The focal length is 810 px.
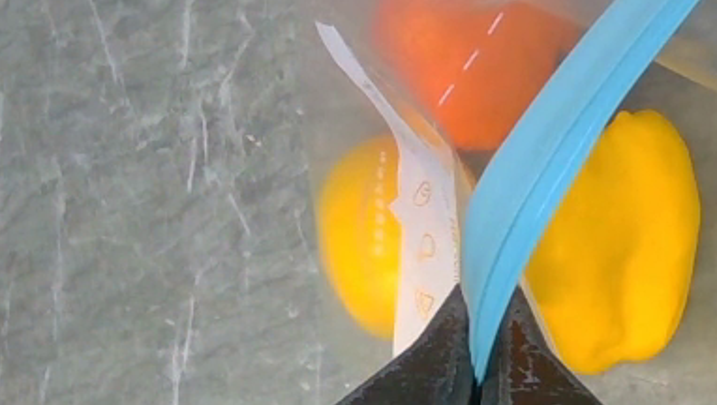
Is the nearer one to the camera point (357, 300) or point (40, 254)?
point (357, 300)

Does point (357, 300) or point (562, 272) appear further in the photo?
point (357, 300)

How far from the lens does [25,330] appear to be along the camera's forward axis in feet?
1.412

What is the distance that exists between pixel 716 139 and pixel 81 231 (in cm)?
29.1

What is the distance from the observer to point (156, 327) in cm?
40.5

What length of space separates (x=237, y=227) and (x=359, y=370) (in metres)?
0.084

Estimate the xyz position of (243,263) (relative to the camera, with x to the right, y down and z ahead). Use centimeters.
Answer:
(-5.0, 2.8, 38.5)

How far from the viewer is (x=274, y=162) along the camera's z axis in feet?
1.223

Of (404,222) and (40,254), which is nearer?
(404,222)

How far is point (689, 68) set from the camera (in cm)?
30.5

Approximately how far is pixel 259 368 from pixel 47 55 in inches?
6.81

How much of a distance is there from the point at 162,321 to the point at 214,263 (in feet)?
0.132

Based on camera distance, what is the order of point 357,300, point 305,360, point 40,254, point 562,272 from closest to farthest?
point 562,272 < point 357,300 < point 305,360 < point 40,254

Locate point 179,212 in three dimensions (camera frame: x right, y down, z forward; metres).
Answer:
(-0.078, 0.005, 0.393)

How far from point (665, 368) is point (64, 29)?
12.10 inches

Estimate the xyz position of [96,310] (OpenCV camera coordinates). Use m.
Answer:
(-0.120, 0.051, 0.415)

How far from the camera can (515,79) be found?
0.264 metres

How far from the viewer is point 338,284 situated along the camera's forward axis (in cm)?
29.7

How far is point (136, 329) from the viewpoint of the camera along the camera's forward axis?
1.342 ft

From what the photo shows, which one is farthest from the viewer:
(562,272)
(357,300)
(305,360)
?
(305,360)

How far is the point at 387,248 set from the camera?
0.280 metres

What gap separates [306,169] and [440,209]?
11.0 cm

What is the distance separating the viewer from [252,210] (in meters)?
0.380
